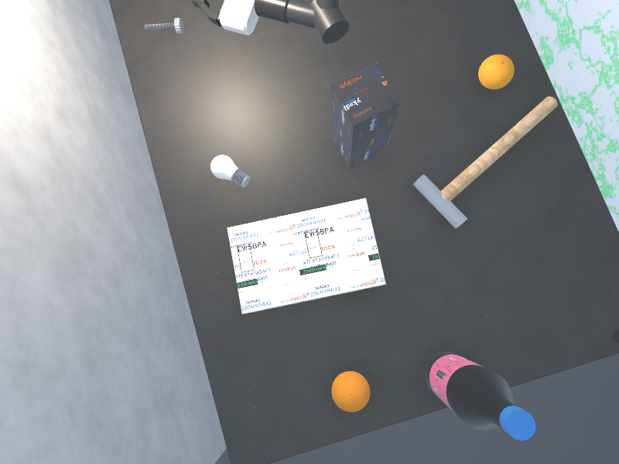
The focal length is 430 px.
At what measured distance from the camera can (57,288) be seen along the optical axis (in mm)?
556

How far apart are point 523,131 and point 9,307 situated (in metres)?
0.817

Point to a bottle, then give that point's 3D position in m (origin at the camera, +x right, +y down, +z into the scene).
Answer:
[477,395], at (0.204, 0.198, 0.518)

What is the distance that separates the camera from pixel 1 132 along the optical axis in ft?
1.793

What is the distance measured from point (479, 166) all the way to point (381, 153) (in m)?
0.176

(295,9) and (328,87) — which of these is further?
(328,87)

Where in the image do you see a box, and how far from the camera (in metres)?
(305,256), 0.706 metres

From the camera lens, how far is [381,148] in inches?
30.59

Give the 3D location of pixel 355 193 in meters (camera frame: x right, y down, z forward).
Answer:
(0.086, -0.071, 0.795)

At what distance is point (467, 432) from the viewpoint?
4.541 ft

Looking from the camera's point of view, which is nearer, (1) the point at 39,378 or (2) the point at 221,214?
(1) the point at 39,378

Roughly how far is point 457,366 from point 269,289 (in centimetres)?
30.7

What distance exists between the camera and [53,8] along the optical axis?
0.809m

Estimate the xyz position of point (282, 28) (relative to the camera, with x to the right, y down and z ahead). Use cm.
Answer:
(-5.4, -41.0, 85.8)

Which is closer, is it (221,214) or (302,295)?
(302,295)

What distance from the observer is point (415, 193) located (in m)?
0.788

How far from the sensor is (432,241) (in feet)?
2.533

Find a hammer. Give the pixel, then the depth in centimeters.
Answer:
(480, 165), 76.2 centimeters

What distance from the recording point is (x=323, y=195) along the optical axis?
0.799 metres

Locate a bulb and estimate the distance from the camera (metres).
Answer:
[228,170], 0.779 metres

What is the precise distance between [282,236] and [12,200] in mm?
374
